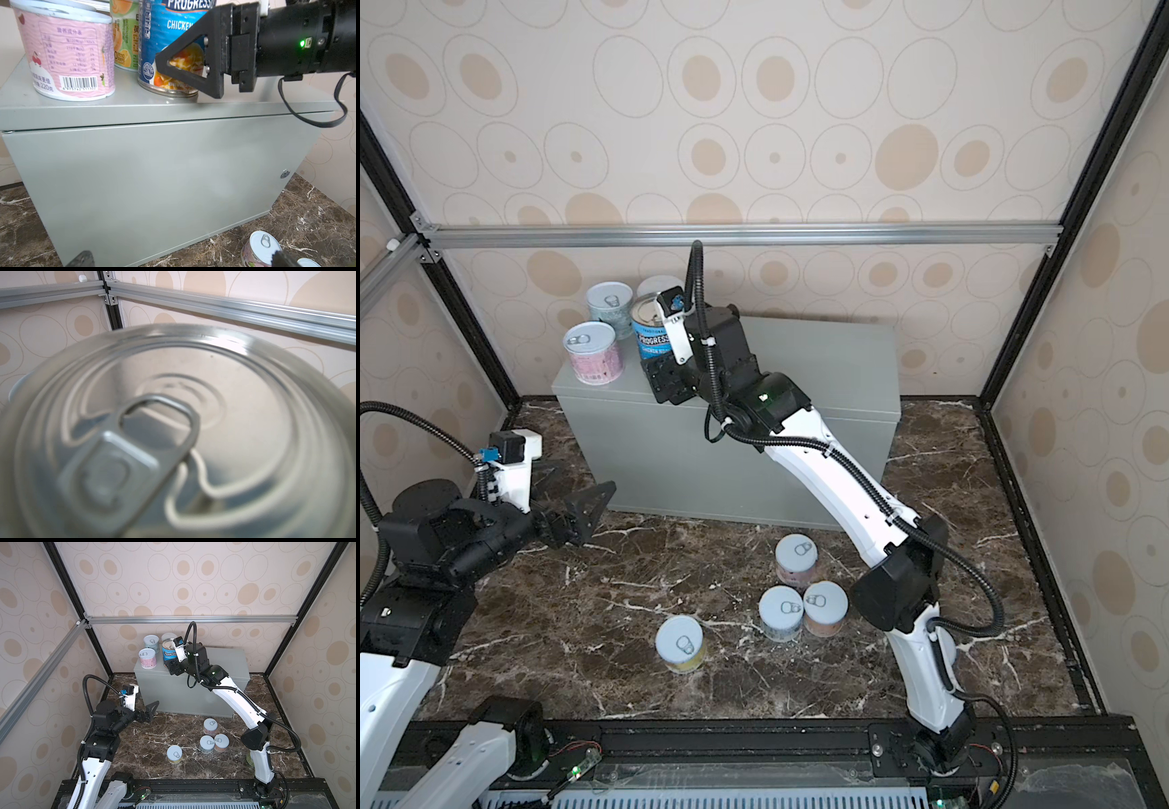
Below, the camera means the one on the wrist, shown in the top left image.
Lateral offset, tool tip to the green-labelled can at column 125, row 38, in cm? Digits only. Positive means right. -7.5
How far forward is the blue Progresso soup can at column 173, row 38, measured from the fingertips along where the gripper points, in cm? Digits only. 15.2
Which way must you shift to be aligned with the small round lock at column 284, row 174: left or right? right
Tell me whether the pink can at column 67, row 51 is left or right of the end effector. left
